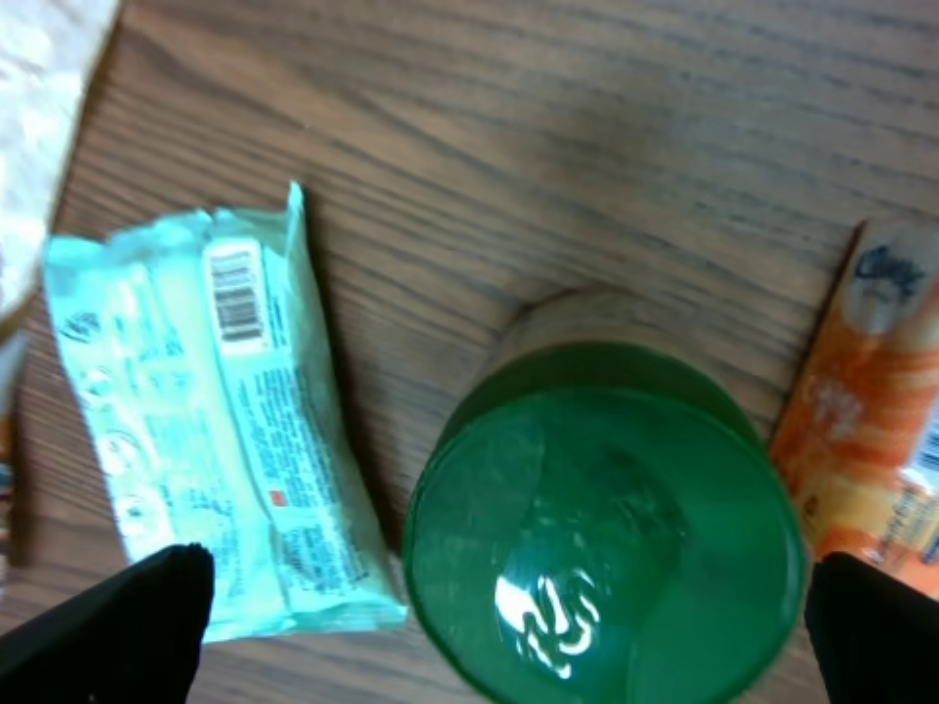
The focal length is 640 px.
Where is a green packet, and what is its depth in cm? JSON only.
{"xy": [186, 309], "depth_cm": 17.3}
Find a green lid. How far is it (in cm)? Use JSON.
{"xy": [607, 554], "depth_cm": 10.0}
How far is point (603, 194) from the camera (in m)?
0.168
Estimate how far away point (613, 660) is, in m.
0.104
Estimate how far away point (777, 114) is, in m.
0.158
